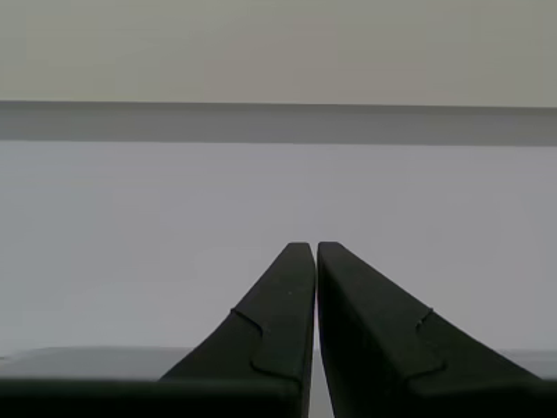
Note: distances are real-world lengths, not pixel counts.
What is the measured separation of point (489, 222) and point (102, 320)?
1.410 ft

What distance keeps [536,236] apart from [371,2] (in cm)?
31.8

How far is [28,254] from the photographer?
0.565 m

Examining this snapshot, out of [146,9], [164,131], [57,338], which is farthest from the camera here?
[57,338]

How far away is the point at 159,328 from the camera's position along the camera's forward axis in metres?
0.609

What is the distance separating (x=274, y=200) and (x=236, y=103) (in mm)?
108

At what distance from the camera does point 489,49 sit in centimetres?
46.2

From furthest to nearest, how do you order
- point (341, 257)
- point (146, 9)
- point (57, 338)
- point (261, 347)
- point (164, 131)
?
point (57, 338), point (164, 131), point (146, 9), point (341, 257), point (261, 347)

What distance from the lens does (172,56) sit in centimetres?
45.0

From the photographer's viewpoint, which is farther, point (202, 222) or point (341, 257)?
point (202, 222)

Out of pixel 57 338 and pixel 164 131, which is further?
pixel 57 338

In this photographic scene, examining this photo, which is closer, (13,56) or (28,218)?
(13,56)

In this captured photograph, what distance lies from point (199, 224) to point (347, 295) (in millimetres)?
491

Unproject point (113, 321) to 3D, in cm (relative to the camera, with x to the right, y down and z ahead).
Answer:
(-18.2, 12.4, 60.2)

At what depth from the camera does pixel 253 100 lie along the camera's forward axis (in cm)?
46.9

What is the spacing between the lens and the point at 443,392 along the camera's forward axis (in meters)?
0.053

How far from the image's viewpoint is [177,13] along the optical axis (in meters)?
0.435

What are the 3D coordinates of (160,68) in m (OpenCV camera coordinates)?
(-0.100, -0.119, 0.453)

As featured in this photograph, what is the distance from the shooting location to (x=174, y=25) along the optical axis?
1.442 feet

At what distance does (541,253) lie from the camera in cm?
59.7

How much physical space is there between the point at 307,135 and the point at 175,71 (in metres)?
0.146

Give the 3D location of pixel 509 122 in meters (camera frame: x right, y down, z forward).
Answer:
(0.226, -0.085, 0.537)

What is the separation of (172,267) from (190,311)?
0.188ft
